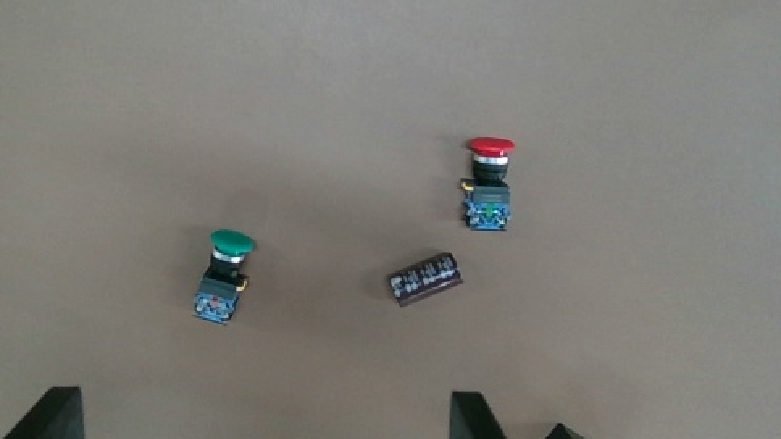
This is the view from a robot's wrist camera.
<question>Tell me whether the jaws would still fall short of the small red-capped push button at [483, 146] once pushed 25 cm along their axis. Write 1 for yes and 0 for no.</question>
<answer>1</answer>
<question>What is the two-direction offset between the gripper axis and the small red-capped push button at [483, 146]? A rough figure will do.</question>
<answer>Right: 16 cm, then up: 5 cm.</answer>
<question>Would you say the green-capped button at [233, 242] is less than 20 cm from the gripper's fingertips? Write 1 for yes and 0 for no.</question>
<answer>0</answer>
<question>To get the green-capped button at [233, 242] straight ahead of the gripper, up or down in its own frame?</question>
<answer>Down.</answer>
